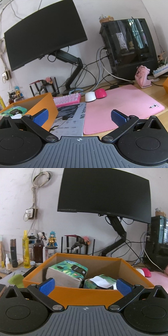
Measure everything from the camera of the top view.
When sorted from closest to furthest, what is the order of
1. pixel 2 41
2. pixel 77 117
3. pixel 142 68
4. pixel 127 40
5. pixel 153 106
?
pixel 153 106
pixel 77 117
pixel 142 68
pixel 127 40
pixel 2 41

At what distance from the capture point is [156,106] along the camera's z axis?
260mm

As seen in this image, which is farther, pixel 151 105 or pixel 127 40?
pixel 127 40

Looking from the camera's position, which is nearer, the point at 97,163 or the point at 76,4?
the point at 97,163

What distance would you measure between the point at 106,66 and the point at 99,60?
7.5cm

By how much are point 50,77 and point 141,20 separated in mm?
897

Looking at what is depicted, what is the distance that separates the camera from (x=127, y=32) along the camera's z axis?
547 mm

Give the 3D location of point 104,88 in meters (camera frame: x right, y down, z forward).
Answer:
(0.135, 0.030, 0.634)

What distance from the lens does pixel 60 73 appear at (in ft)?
2.686

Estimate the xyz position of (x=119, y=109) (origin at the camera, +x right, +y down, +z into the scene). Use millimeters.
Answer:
(134, 94, 340)

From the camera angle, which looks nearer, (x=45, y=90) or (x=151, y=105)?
(x=151, y=105)

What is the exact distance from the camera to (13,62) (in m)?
0.556

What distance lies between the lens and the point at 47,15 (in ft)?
1.576

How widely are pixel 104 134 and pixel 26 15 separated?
3.879 feet

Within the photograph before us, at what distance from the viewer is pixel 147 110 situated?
0.264 meters

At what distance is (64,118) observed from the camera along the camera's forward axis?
389mm

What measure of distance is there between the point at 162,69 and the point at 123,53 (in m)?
0.283

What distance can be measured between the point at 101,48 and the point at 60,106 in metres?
0.530

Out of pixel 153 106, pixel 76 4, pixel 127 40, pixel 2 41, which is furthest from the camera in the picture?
pixel 2 41

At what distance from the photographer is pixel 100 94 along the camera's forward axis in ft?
1.623

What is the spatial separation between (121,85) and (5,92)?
1.254 m

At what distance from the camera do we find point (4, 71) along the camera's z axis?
83.4 centimetres

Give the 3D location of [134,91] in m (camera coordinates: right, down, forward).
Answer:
(0.253, 0.038, 0.436)
